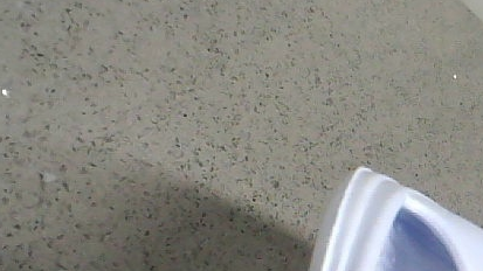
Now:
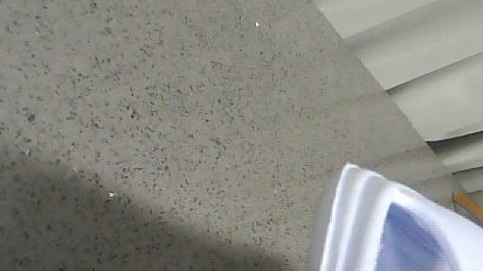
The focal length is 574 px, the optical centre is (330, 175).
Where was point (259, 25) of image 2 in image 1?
[456, 76]
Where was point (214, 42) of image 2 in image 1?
[418, 99]
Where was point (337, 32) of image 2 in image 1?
out of view
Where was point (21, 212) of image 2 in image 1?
[273, 268]
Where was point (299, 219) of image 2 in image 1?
out of view
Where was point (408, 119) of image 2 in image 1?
out of view
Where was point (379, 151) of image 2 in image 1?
out of view
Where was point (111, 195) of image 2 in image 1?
hidden
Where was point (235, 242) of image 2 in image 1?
out of view
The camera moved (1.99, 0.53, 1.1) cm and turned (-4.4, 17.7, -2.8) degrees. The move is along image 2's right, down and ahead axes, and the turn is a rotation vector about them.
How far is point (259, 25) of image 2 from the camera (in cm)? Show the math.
Same point in image 1: (456, 76)
Lens distortion: small
Corrected for the turn = (456, 76) rotated by (4.4, -17.7, 2.8) degrees = (283, 34)
Shift in x = 283 − 259 = 24 px
Pixels from centre = 283 − 330 = -47 px
Depth = (focal length × move right − pixels from centre × move ahead) / shift = (574 × 1.99 − (-47) × 1.1) / 24 = (1142.26 − (-51.7)) / 24 = 1193.96 / 24 = 49.7 cm
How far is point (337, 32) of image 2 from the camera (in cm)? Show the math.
Same point in image 1: out of view, so can't triangulate
Estimated depth ≈ 64.9 cm
